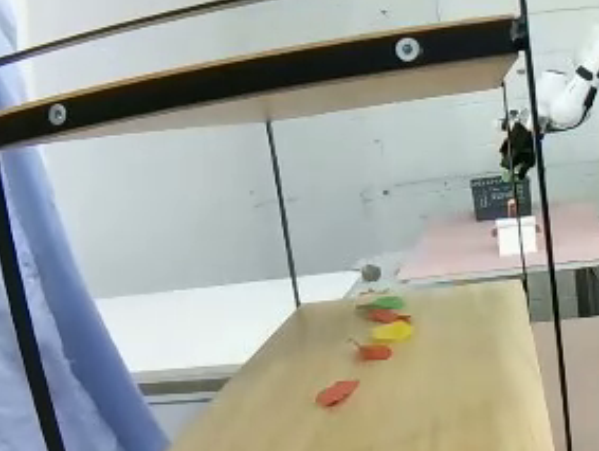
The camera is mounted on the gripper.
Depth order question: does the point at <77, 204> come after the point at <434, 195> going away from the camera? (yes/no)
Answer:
No
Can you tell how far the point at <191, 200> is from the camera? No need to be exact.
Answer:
2.9m
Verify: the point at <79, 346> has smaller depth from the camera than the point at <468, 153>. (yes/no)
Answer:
Yes
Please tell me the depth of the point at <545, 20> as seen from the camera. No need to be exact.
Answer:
3.4m
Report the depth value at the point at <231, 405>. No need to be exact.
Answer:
0.4m
